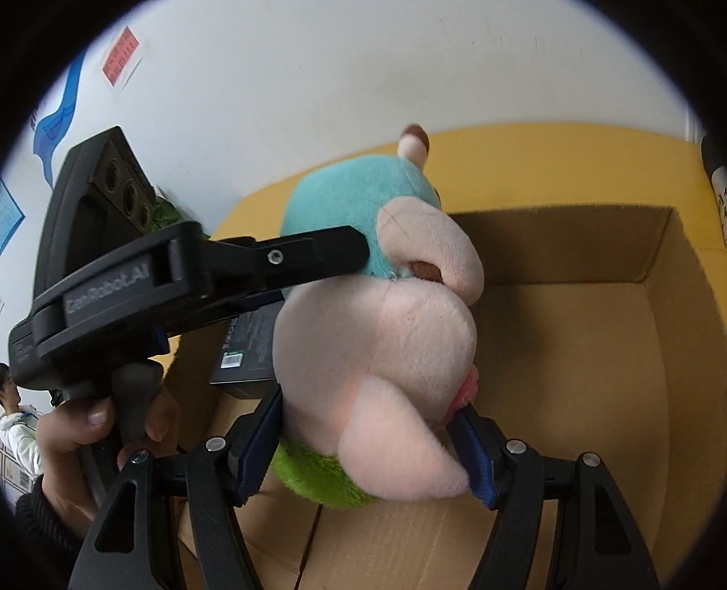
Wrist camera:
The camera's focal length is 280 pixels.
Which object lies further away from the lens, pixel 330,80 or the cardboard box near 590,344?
Pixel 330,80 is farther.
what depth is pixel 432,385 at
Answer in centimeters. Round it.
It's about 9 cm away.
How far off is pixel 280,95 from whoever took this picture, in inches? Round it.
Roughly 19 in from the viewpoint.
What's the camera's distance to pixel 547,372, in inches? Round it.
Around 6 in.
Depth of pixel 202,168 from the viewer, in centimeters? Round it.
68 cm, roughly.
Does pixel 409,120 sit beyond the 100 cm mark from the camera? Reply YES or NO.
NO
